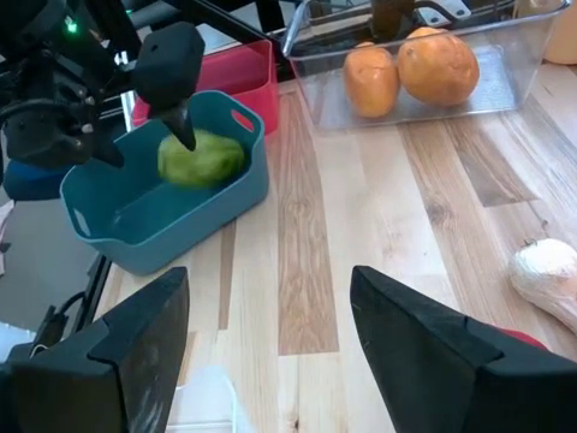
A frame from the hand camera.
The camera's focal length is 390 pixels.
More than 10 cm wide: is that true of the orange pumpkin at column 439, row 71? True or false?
False
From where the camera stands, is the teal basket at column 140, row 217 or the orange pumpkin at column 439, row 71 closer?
The orange pumpkin
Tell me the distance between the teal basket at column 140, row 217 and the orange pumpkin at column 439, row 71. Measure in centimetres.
35.0 cm
